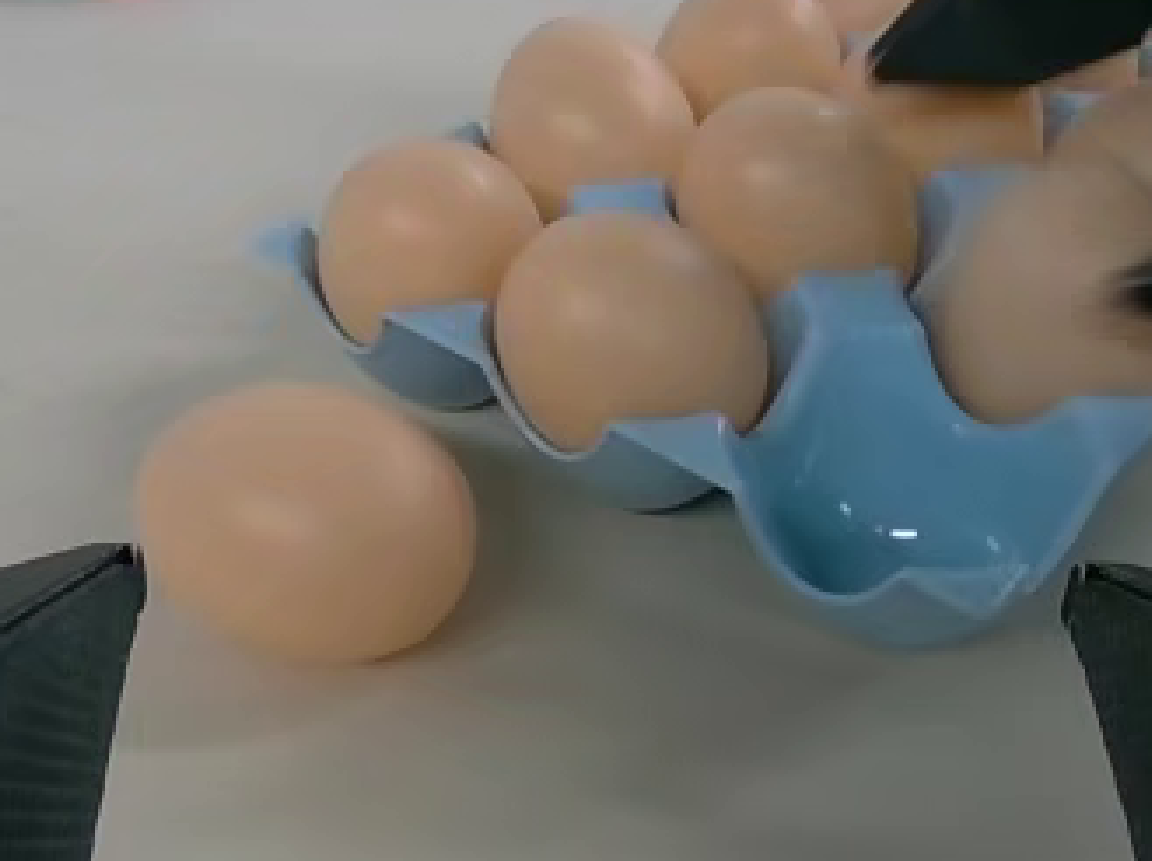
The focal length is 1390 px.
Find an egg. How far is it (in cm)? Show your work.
Pixel: (625, 323)
Edges: (494, 343), (758, 308)
Size in the image = √((758 - 494)² + (343 - 308)²) = 266 px
Physical size ≈ 4.0 cm
Depth = focal length × physical size / size in the image = 1390 × 4.0 / 266 = 20.9 cm
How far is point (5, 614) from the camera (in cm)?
8.0
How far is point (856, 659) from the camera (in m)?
0.207
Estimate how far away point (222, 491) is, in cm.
19.1
